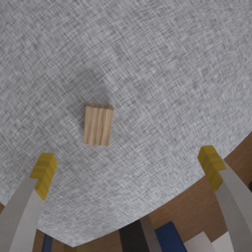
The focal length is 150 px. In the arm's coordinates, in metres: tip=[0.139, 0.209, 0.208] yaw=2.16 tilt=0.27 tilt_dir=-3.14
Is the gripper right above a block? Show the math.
Block: at (98, 123)
Where the gripper would land: (112, 110)
Error right in the picture ≈ -0.020 m
Error up in the picture ≈ -0.007 m
Picture right, in the arm's axes = (cos(yaw), sin(yaw)) = (cos(2.16), sin(2.16)) = (-0.556, 0.831)
Picture up, in the arm's axes = (-sin(yaw), cos(yaw)) = (-0.831, -0.556)
Move = error right × picture right + error up × picture up = -0.020 × (-0.556, 0.831) + (-0.007) × (-0.831, -0.556) = (0.017, -0.013) m
Goal = tip + move = (0.139, 0.209) + (0.017, -0.013) = (0.156, 0.196) m
Length of the move = √(0.017² + (-0.013)²) = 0.021 m
Lined up (within 0.02 m)? 0.021 ≥ 0.02, so no
